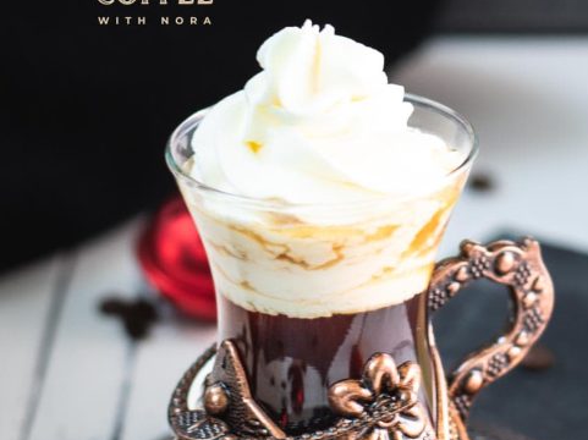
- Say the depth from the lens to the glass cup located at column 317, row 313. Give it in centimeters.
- 57.4 centimeters
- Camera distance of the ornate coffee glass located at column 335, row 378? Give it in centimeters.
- 58.2 centimeters
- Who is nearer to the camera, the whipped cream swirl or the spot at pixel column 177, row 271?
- The whipped cream swirl
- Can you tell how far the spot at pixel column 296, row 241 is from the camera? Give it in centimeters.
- 55.6 centimeters
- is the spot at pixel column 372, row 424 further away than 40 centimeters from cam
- Yes
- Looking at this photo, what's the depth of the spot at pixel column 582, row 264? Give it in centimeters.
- 81.5 centimeters
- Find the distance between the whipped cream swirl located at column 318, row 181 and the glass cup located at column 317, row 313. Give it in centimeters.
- 3.2 centimeters
